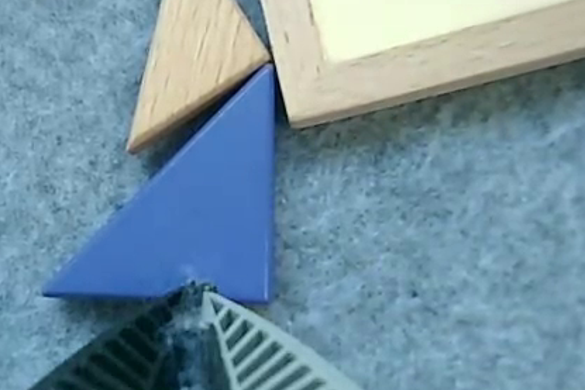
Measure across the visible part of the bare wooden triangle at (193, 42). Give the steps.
Actual size ~ 2.4 cm
Opposite edges: (152, 33), (269, 61)
Size in the image = sqrt((269 - 152)**2 + (61 - 33)**2) = 120 px
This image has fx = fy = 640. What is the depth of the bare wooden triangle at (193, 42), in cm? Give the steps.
Distance = focal length * actual size / size in the image = 640 * 2.4 / 120 = 12.8 cm
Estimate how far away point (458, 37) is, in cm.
11.6
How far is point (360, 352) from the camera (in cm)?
12.5
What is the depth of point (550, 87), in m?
0.122
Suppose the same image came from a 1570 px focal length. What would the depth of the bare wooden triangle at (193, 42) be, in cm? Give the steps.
Distance = focal length * actual size / size in the image = 1570 * 2.4 / 120 = 31.4 cm
